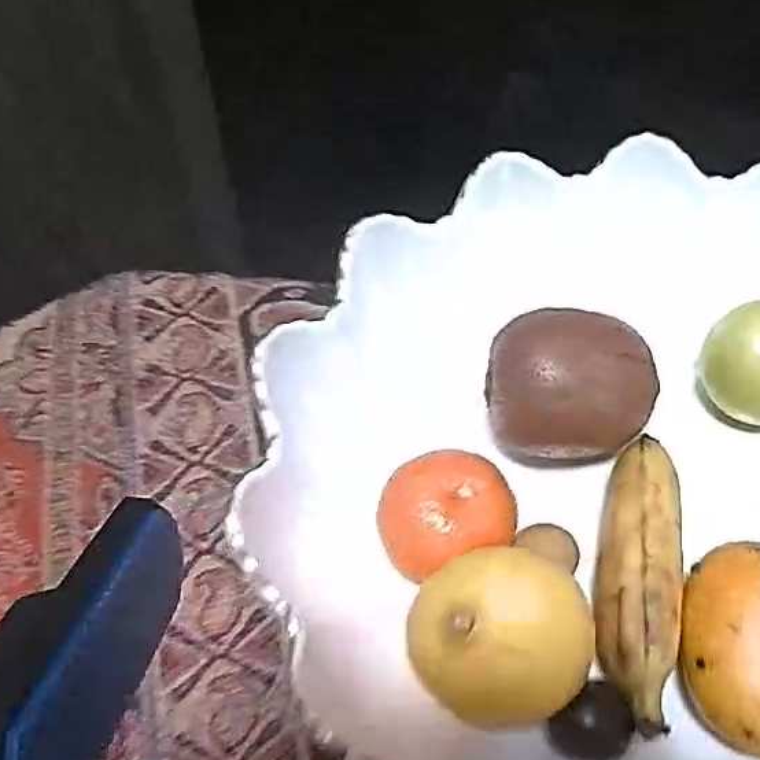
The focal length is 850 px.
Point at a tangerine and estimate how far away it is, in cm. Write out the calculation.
Pixel: (446, 512)
Endpoints: (380, 536), (506, 482)
Size in the image = √((506 − 380)² + (536 − 482)²) = 137 px
True size ≈ 4.4 cm
Depth = focal length × true size ÷ size in the image = 850 × 4.4 ÷ 137 = 27.3 cm
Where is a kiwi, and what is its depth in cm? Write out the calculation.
Pixel: (572, 382)
Endpoints: (484, 387), (657, 387)
Size in the image = 657 − 484 = 173 px
True size ≈ 6.1 cm
Depth = focal length × true size ÷ size in the image = 850 × 6.1 ÷ 173 = 30.0 cm
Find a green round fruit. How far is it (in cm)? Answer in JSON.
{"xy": [757, 361], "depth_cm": 29.7}
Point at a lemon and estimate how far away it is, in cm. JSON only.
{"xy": [501, 635], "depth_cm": 20.7}
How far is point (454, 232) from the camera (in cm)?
32.7
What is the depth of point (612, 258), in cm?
34.2
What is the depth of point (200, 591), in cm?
28.0
